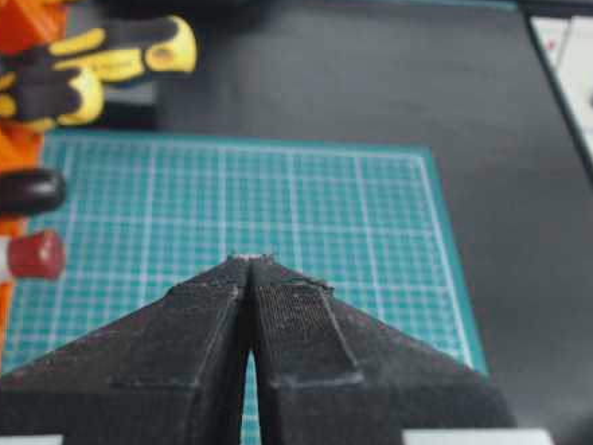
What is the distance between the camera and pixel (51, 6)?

roughly 44.7 cm

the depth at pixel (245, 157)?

roughly 60.9 cm

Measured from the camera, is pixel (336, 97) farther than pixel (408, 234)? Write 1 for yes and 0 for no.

1

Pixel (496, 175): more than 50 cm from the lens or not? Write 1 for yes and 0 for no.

1

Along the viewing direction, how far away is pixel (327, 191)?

roughly 59.5 cm

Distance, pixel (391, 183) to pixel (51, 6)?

roughly 27.1 cm

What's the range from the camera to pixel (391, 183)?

roughly 61.2 cm

